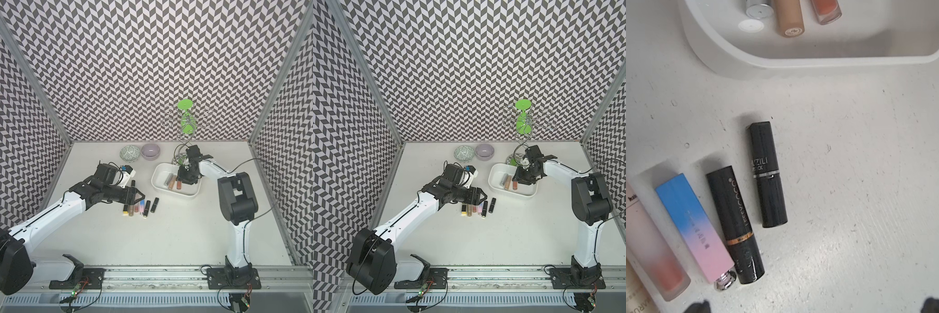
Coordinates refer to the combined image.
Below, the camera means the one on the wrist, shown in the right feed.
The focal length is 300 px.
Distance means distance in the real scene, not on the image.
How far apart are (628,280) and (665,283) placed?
0.072 feet

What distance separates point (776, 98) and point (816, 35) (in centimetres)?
7.8

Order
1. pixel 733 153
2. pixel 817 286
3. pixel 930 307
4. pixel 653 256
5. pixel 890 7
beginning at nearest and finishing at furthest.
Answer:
pixel 930 307 < pixel 653 256 < pixel 733 153 < pixel 817 286 < pixel 890 7

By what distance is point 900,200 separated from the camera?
0.323 m

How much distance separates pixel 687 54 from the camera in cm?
23.5

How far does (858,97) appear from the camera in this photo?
1.010 ft

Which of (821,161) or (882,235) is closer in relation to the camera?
(821,161)

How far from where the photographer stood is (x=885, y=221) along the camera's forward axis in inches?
12.26

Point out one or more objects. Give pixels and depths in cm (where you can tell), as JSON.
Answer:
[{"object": "white table", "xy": [858, 173], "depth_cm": 30.1}, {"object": "blue-to-pink lipstick", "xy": [693, 226], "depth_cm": 21.1}, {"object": "white storage box", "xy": [811, 60]}]

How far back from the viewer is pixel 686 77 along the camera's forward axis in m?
0.234

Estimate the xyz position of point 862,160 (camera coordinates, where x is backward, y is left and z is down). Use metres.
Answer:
(-0.305, -0.083, 0.004)

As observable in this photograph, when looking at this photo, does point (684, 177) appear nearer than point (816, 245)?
Yes

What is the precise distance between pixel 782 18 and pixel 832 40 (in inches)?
2.59

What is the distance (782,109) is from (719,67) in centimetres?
7.1

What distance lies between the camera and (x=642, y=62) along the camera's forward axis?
0.728 feet

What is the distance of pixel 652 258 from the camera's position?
20.4cm

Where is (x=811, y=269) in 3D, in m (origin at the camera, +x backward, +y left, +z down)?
(-0.270, -0.027, 0.091)

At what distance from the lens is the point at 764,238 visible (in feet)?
0.832
